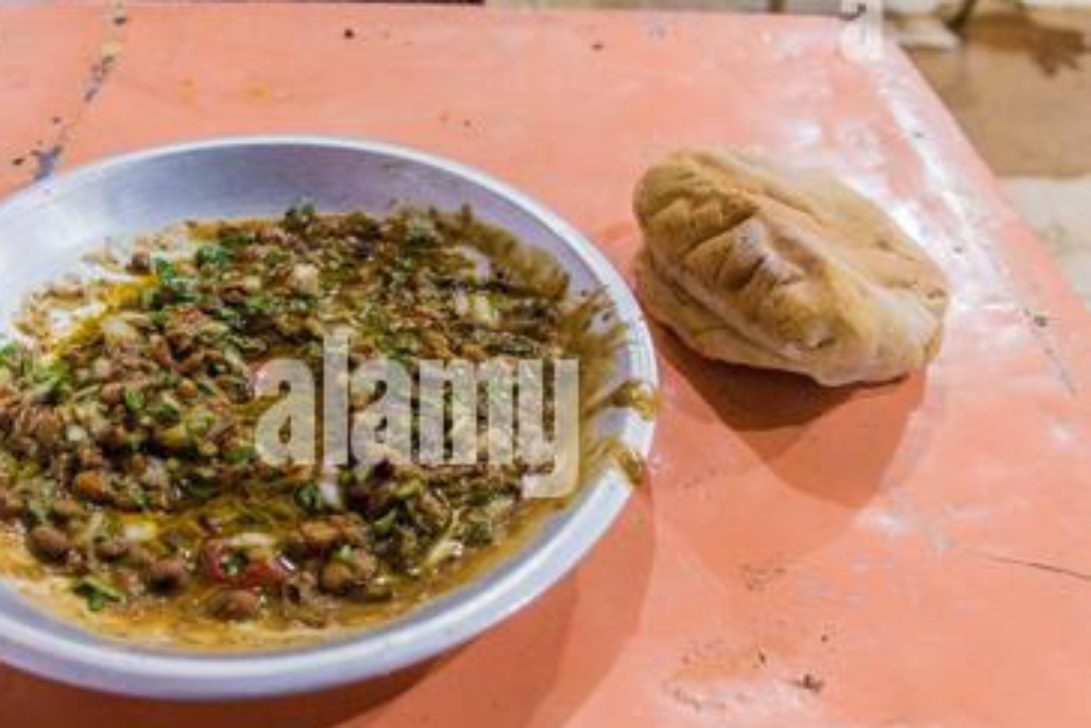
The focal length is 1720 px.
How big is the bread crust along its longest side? 11.0 centimetres
